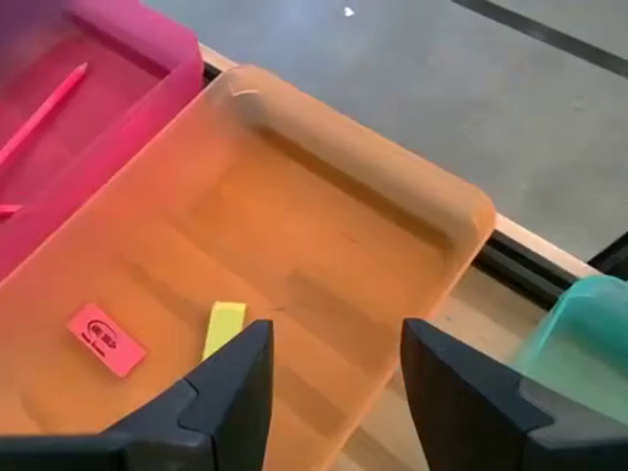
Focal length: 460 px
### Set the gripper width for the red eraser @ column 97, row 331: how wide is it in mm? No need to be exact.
21

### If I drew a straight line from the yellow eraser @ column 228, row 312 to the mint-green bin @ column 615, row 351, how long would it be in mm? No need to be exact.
226

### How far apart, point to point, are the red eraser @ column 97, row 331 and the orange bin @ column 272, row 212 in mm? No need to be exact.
136

